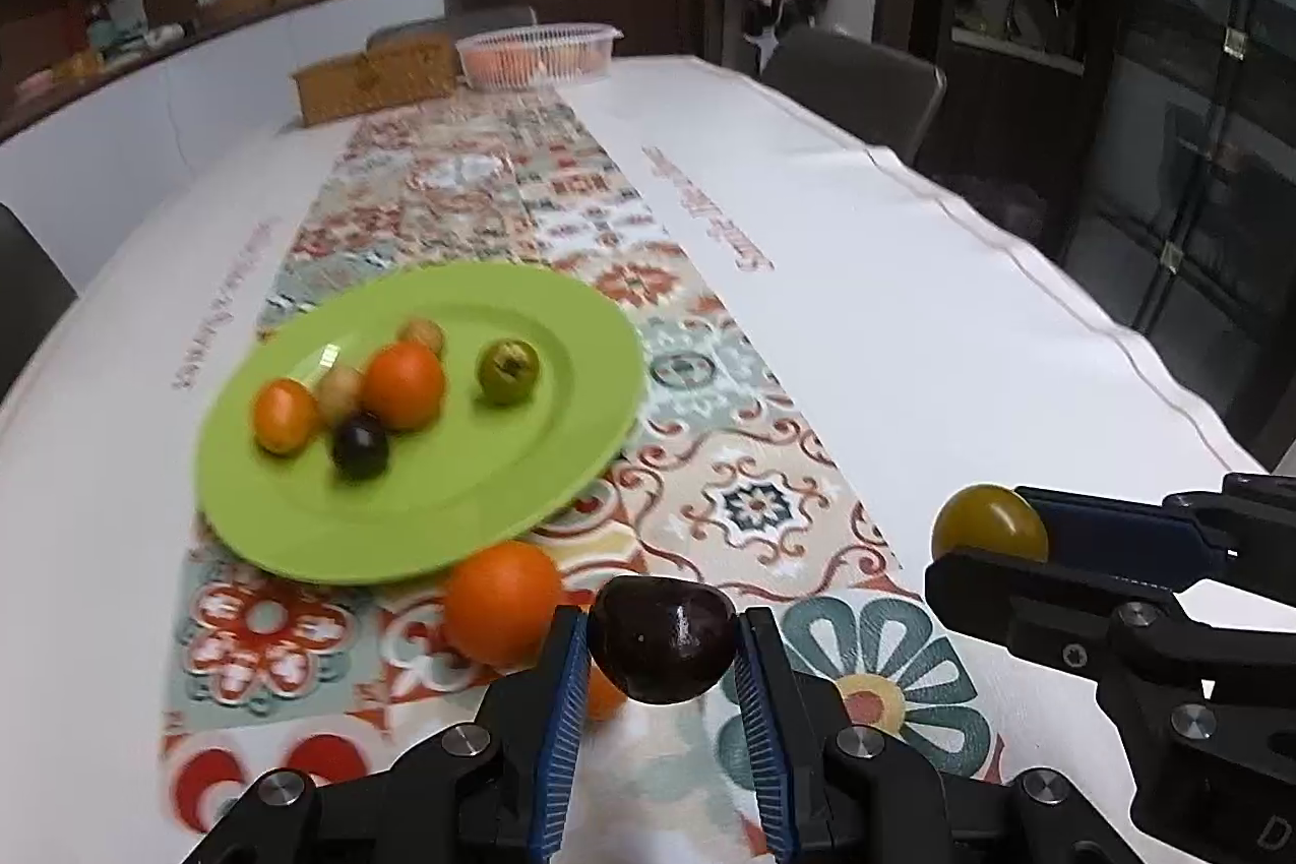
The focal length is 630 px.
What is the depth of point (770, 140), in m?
0.590
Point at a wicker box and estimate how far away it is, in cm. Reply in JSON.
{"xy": [406, 71], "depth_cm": 74.9}
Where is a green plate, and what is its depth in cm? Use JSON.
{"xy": [463, 484], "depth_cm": 24.2}
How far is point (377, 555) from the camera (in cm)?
20.2
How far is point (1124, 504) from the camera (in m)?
0.118
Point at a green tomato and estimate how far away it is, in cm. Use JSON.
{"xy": [507, 369], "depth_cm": 26.2}
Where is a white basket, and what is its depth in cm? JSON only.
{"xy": [553, 53], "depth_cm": 75.8}
